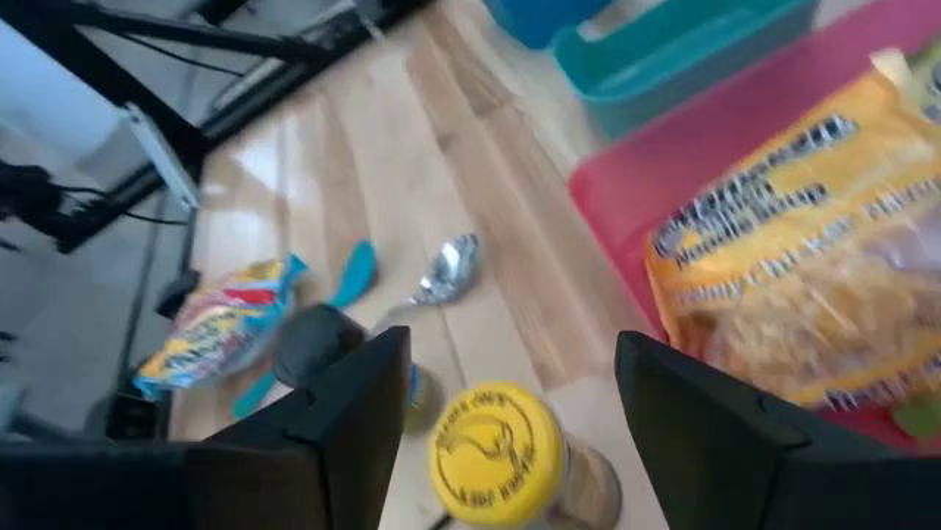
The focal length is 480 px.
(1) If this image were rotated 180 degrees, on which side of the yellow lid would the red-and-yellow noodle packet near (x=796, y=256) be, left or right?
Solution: Left.
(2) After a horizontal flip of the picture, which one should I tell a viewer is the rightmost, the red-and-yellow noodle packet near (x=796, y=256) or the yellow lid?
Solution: The yellow lid.
